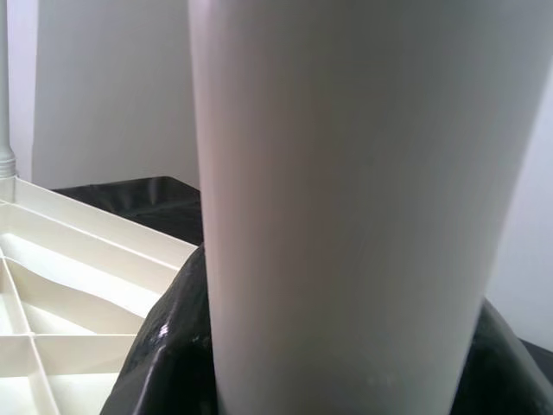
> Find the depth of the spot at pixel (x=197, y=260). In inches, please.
About 3.0 in.
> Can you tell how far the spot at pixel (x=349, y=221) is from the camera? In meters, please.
About 0.051 m.
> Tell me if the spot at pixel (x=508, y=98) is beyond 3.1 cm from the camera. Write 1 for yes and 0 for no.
1
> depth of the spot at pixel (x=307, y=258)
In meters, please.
About 0.054 m.
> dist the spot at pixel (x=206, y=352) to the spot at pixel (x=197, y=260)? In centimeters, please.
About 2.1 cm.
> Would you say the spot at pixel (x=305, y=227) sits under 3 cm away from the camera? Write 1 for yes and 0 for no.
0
